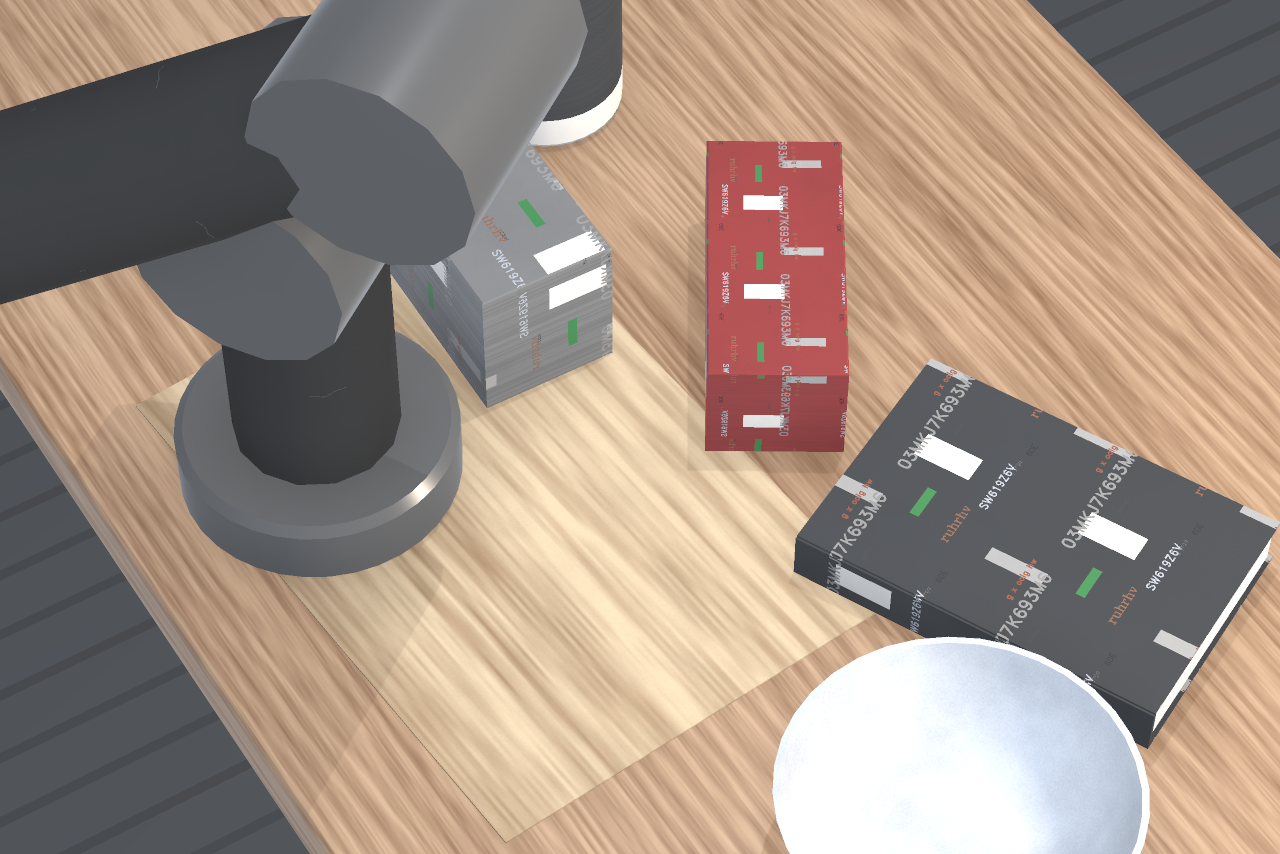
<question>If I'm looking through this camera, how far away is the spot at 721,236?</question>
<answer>1.63m</answer>
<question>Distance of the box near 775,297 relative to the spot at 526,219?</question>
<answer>0.12m</answer>
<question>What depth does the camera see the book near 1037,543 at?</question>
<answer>1.56m</answer>
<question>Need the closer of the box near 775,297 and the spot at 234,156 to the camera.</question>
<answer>The spot at 234,156</answer>
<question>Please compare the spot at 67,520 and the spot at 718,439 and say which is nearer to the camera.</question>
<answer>The spot at 718,439</answer>
